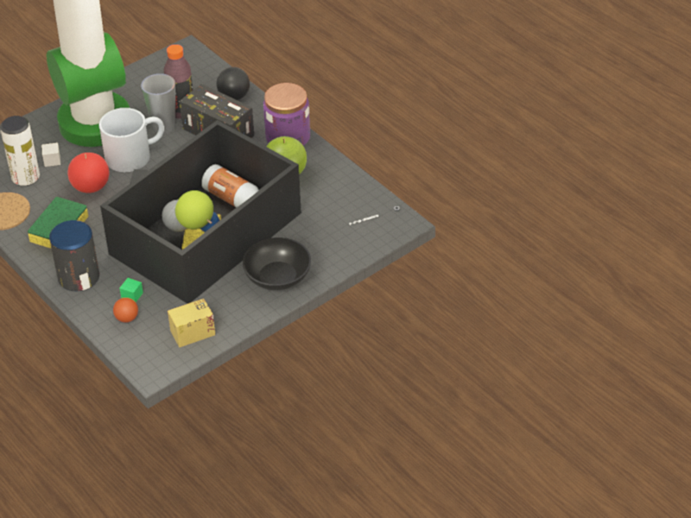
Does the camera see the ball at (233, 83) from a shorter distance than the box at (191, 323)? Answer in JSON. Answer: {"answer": false}
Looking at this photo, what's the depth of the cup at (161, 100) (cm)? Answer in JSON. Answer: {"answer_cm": 308}
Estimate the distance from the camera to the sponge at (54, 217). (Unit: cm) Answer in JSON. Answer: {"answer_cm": 294}
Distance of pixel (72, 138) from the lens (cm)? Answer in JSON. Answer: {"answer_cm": 311}
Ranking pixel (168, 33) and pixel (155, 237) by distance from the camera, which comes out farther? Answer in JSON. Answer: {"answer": "pixel (168, 33)"}
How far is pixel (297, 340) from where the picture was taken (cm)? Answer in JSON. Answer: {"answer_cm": 390}
